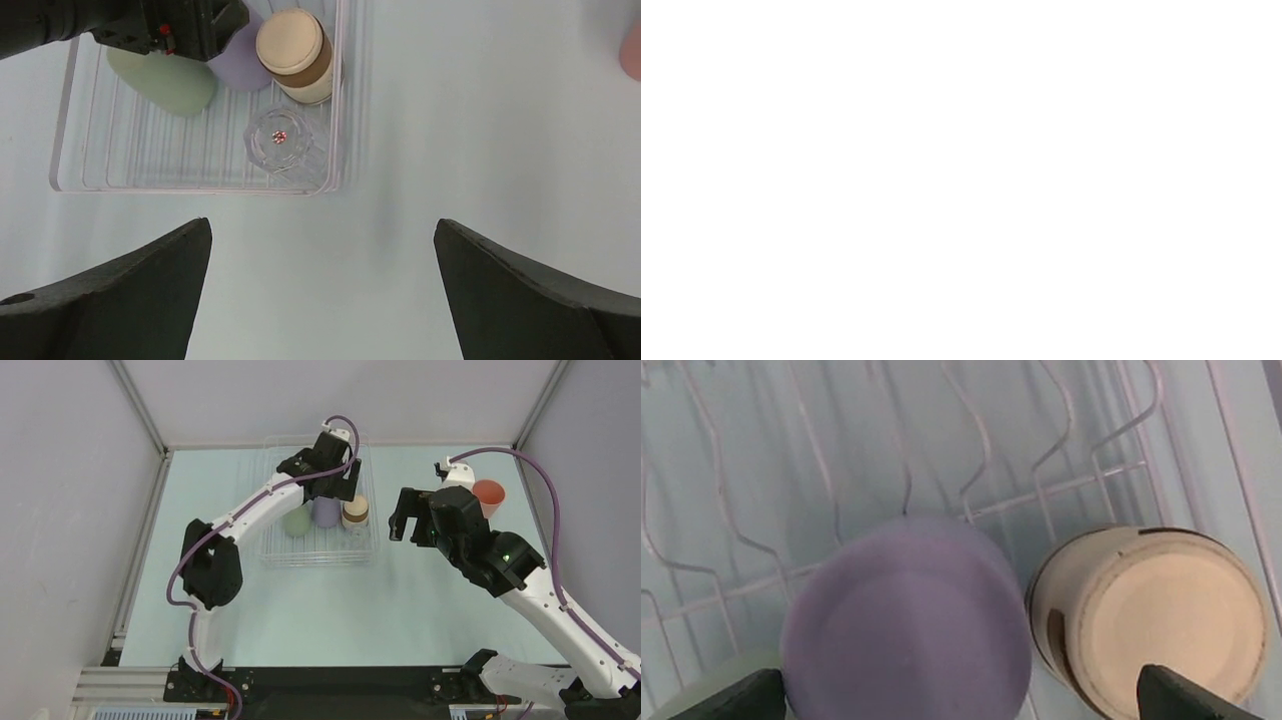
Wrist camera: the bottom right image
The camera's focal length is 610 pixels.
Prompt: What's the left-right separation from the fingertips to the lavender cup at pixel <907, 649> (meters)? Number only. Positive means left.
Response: +0.012

